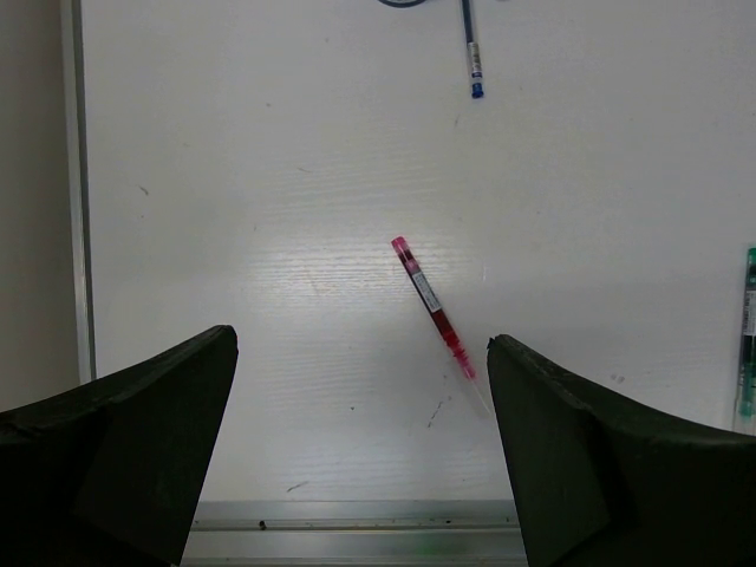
Relative to my fingers, the pen at (747, 380) is on my right.
Along where the gripper points, the separation between its tips and the pen at (747, 380) is 66 mm.
